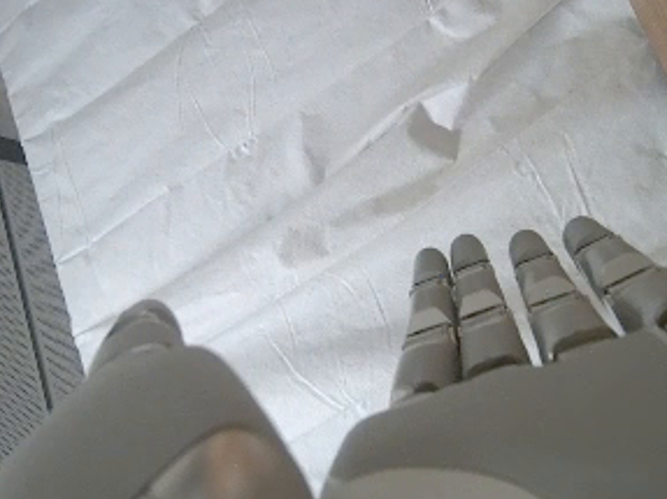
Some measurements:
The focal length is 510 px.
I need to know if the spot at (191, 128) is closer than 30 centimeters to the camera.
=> No.
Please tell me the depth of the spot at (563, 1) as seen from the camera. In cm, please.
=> 58.9 centimeters.
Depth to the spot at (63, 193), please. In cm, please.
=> 84.5 centimeters.
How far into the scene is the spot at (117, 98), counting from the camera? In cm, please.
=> 81.6 centimeters.
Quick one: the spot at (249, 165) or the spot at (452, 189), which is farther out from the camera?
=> The spot at (249, 165).
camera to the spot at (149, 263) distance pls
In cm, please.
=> 77.4 centimeters.
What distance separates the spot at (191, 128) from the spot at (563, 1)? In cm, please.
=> 51.4 centimeters.
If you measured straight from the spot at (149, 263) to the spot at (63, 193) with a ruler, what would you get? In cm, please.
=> 20.3 centimeters.
